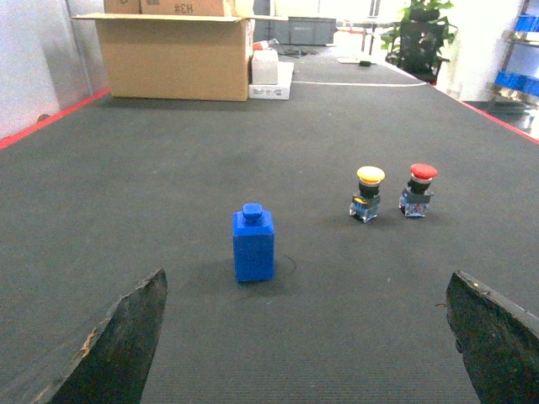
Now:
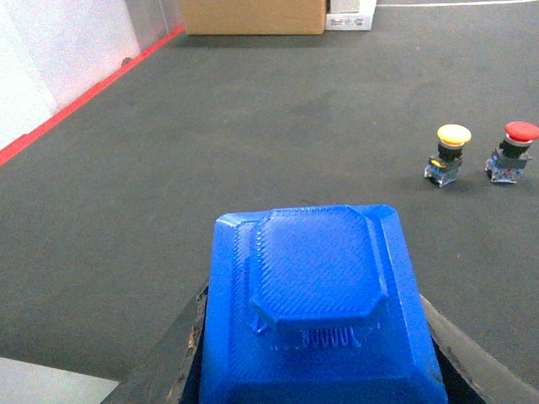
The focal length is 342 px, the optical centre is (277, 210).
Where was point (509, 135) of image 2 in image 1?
[413, 175]
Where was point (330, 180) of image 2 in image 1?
hidden
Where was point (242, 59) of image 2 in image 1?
[169, 119]
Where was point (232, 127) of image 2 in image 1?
[162, 177]
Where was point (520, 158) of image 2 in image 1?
[425, 194]
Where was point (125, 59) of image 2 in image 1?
[42, 115]
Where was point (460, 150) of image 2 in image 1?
[377, 187]
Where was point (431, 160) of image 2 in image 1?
[354, 198]
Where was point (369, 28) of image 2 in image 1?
[287, 98]
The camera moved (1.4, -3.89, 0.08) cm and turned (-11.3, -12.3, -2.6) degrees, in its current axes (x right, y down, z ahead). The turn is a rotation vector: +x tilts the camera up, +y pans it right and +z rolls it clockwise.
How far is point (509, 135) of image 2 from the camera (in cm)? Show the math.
Match in image 1: (413, 175)
Lens distortion: small
Without the rotation = (413, 175) rotated by (11.3, 12.3, 2.6) degrees = (520, 105)
Parallax in y = 105 - 135 = -30 px
Pixels from centre = 105 - 210 = -105 px
Depth = (focal length * move down - pixels from centre * move ahead) / parallax = (342 * (-3.89) - (-105) * 0.08) / (-30) = (-1330.38 - (-8.4)) / (-30) = -1321.98 / (-30) = 44.1 cm
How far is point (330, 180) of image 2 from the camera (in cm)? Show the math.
Match in image 1: hidden, so can't triangulate
Depth by eye ≈ 50.6 cm
